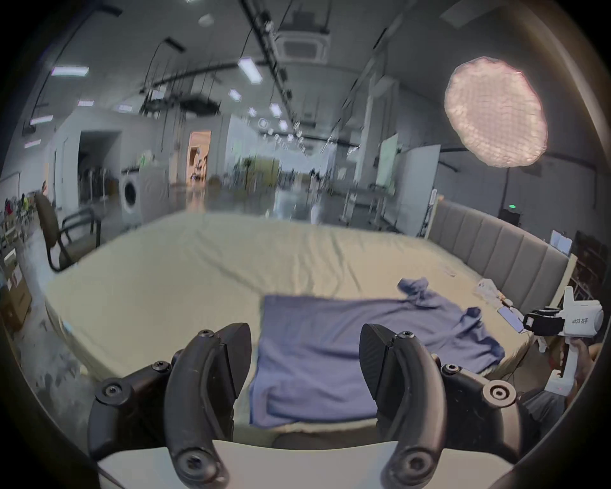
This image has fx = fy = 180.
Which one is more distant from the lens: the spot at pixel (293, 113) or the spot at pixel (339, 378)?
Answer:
the spot at pixel (293, 113)
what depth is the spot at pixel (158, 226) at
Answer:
80.2 cm
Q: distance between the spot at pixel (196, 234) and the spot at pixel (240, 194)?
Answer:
496.5 cm
